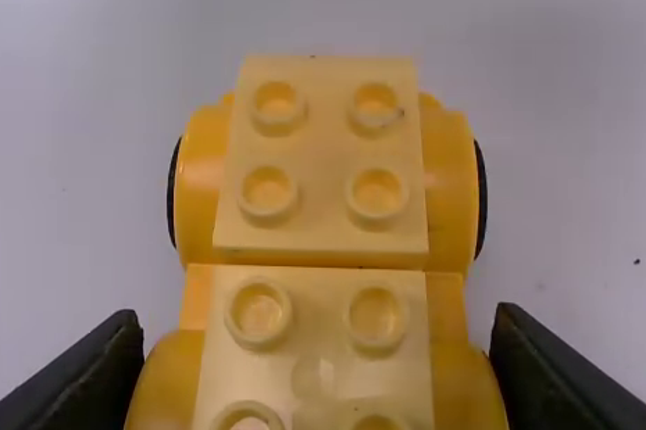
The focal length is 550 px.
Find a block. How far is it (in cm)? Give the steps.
Pixel: (314, 379)
Endpoints: (202, 365), (429, 365)
Size in the image = 429 − 202 = 227 px
Real size ≈ 3.0 cm
Depth = focal length × real size ÷ size in the image = 550 × 3.0 ÷ 227 = 7.3 cm
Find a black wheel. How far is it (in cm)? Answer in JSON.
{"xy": [484, 192], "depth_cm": 10.2}
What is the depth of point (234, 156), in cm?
8.8
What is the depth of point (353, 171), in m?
0.085
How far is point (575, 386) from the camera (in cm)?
6.5
